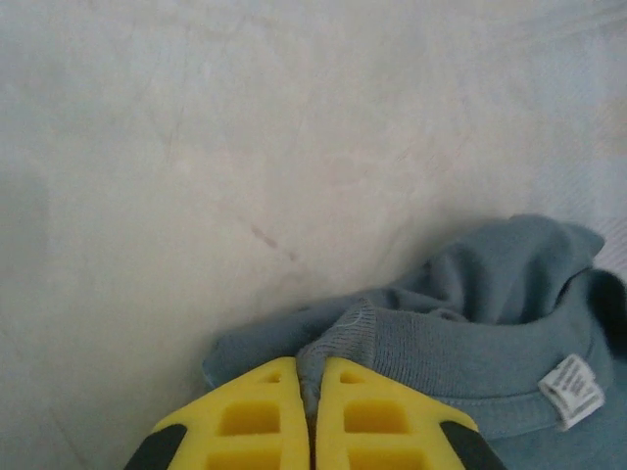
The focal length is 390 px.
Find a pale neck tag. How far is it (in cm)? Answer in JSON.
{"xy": [573, 391], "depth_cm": 12.6}
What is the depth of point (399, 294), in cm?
12.6
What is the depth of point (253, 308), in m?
0.102
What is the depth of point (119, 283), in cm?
8.0
